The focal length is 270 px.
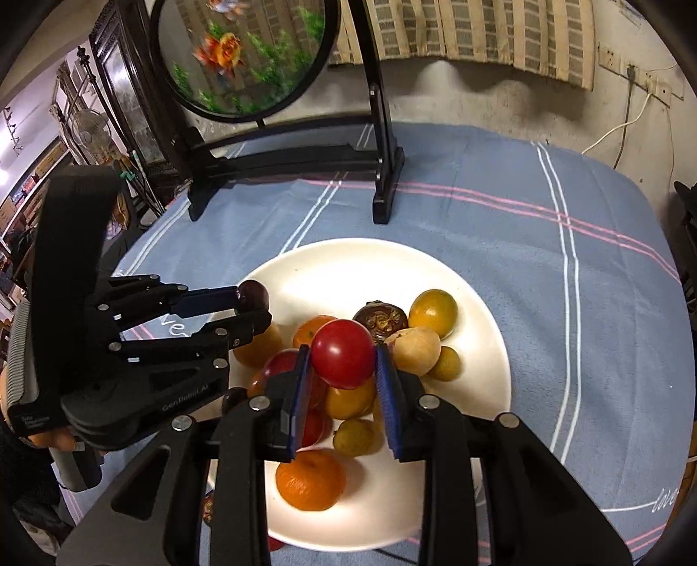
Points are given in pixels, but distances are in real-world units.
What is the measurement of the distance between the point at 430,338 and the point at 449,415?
90mm

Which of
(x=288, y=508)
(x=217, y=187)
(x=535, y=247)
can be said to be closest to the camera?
(x=288, y=508)

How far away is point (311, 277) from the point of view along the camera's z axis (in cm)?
25.2

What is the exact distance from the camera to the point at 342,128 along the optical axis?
0.461 meters

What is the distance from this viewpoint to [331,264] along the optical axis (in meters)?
0.250

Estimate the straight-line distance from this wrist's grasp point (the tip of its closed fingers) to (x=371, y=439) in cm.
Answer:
7.5

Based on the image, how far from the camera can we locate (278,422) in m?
0.070

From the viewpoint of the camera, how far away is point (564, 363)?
0.153 meters

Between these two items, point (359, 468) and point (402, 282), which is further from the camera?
point (402, 282)

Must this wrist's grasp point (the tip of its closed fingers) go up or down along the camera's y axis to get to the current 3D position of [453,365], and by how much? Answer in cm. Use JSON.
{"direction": "down", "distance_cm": 2.0}

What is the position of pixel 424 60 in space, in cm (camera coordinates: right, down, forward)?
(25.2, -71.5, 60.2)

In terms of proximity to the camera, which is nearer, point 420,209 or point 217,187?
point 420,209

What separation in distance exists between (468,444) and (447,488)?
0.024 metres

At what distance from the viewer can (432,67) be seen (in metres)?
0.613

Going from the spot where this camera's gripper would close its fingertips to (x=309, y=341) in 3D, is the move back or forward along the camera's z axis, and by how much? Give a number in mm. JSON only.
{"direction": "forward", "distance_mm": 57}

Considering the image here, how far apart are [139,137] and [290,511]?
6.220 ft

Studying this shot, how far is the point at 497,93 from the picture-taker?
1.929ft

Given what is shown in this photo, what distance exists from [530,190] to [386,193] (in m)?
0.185

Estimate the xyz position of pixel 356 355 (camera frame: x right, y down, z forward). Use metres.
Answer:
(0.005, 0.029, 0.107)

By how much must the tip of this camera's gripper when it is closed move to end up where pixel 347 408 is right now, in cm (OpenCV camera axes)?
(0.0, 4.4, 3.3)

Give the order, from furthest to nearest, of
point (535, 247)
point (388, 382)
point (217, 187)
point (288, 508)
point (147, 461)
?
point (217, 187) → point (535, 247) → point (288, 508) → point (388, 382) → point (147, 461)

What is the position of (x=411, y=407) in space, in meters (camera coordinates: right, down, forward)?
(0.021, 0.039, 0.076)

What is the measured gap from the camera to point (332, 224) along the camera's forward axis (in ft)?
1.048

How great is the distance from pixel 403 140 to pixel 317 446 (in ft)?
1.441

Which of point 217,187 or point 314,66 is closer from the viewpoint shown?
point 314,66

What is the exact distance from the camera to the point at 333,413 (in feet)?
0.543

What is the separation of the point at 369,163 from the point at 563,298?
27.1cm
